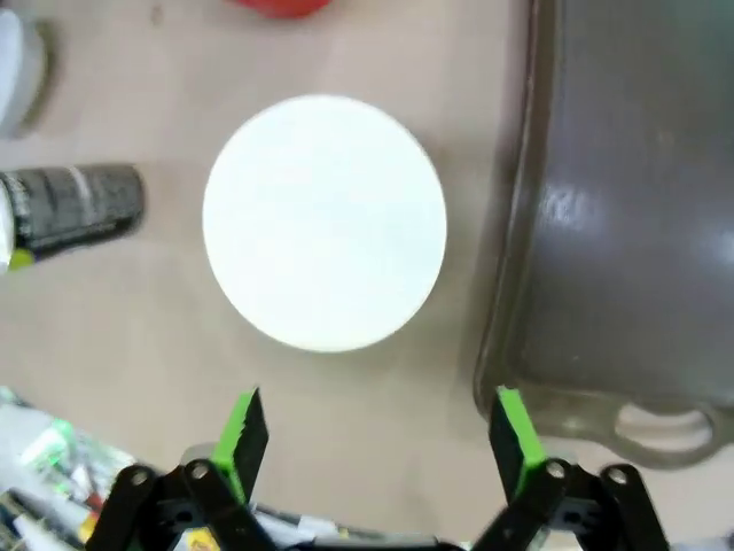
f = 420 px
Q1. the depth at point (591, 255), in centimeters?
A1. 20.4

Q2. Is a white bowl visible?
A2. yep

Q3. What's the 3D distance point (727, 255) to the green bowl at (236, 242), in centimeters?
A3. not in the image

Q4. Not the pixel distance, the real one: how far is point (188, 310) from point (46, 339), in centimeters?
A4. 18.4

